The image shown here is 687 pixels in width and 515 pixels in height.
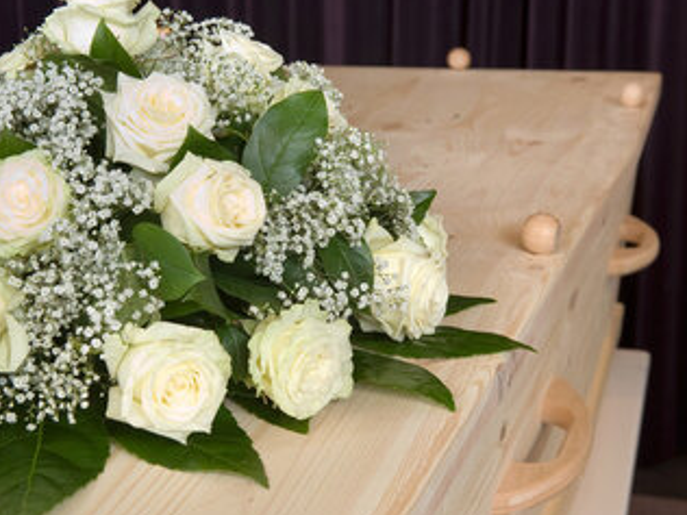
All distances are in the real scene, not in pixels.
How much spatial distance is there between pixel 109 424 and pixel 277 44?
97.2 inches

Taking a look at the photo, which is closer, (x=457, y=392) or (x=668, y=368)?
(x=457, y=392)

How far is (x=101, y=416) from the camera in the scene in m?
0.77

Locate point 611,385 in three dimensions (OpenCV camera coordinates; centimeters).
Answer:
(40, 19, 197)

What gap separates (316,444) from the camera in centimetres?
76

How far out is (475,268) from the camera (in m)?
1.06

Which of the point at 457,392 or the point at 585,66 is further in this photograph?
the point at 585,66

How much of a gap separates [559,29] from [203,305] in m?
2.23

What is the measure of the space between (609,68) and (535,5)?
21 cm

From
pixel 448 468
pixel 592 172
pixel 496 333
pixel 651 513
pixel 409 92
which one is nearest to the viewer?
pixel 448 468

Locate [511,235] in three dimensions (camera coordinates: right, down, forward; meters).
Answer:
(0.15, -0.02, 1.15)

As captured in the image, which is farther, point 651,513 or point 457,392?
point 651,513

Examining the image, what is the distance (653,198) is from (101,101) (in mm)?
2147

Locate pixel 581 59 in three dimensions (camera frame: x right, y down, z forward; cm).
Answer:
(52, -43, 287)

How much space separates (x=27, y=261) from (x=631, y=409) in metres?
1.27

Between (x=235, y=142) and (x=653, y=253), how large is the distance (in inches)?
39.5

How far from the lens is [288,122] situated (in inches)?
34.6

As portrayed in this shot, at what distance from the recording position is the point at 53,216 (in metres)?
0.77

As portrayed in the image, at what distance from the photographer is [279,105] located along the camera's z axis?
881mm

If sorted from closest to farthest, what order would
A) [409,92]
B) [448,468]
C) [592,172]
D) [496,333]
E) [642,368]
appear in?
1. [448,468]
2. [496,333]
3. [592,172]
4. [409,92]
5. [642,368]

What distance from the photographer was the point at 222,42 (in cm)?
103

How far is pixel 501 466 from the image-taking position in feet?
3.39

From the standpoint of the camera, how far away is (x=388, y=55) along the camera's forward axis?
3.05 meters
